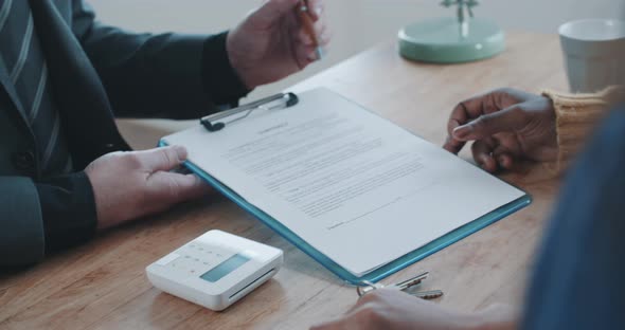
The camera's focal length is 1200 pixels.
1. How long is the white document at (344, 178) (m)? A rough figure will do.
0.33 m.
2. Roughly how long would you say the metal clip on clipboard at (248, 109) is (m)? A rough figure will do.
0.10 m.
